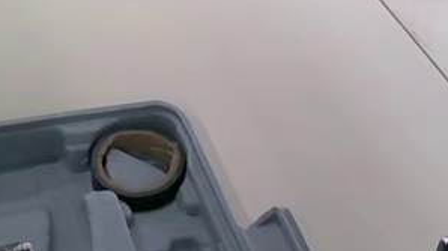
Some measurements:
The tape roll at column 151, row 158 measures 0.04 m across.
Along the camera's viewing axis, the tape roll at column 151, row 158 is 0.28 m out.
